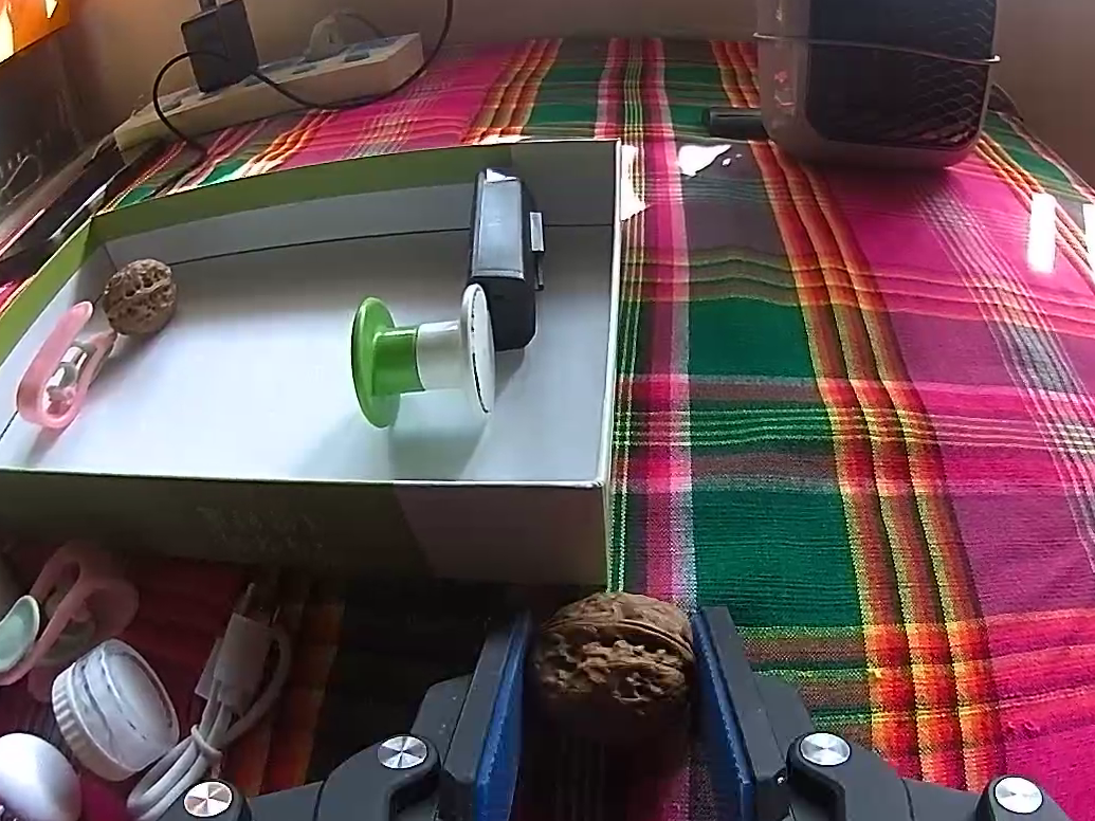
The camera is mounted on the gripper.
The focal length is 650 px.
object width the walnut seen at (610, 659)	2.7 centimetres
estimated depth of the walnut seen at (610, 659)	10.4 centimetres
